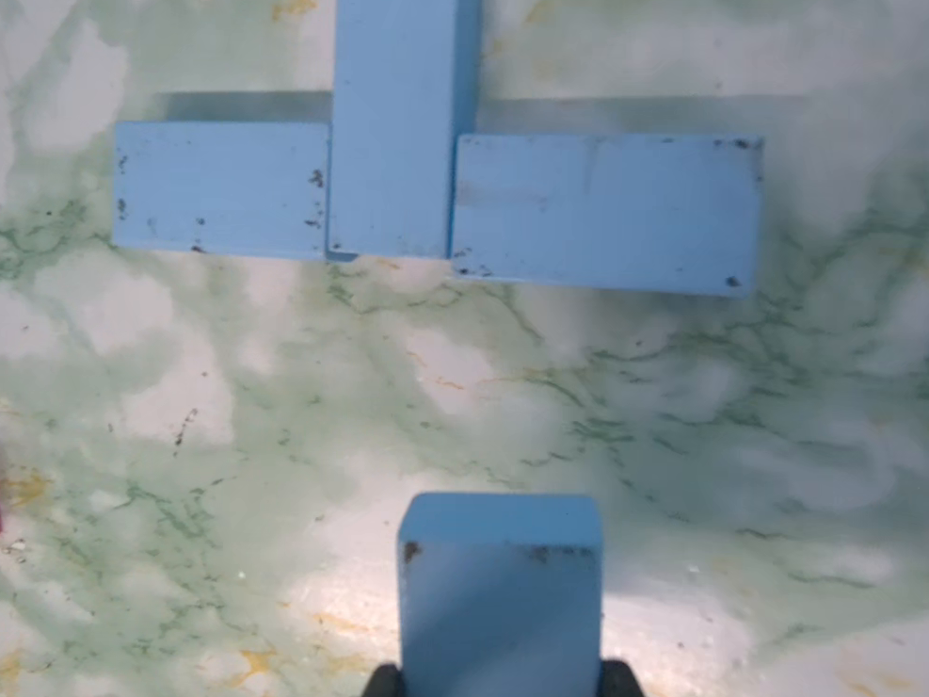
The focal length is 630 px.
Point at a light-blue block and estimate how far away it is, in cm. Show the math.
Location: (407, 6)
Edges: (333, 96), (476, 103)
Size in pixels = √((476 − 333)² + (103 − 96)²) = 143 px
Actual size ≈ 3.1 cm
Depth = focal length × actual size / size in pixels = 630 × 3.1 / 143 = 13.7 cm
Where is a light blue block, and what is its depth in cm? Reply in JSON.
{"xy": [218, 186], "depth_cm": 14.9}
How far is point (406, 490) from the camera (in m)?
0.16
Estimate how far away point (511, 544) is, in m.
0.09
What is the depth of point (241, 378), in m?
0.17
